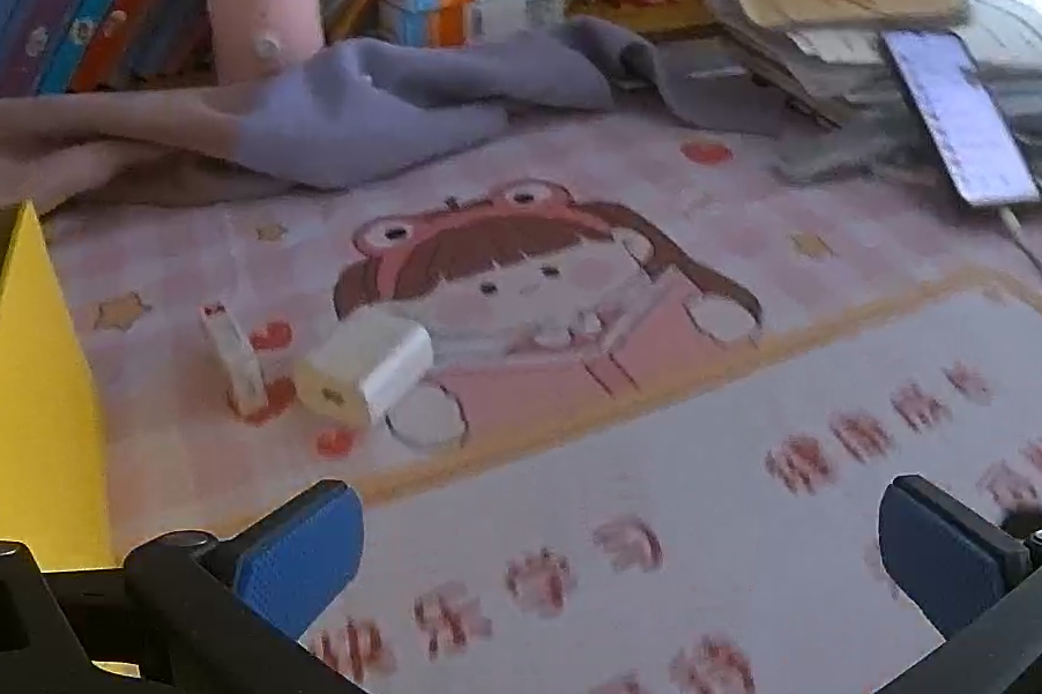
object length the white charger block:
2.4 inches
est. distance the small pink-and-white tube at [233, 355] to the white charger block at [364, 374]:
2.5 inches
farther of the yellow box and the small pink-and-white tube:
The small pink-and-white tube
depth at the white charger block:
13.9 inches
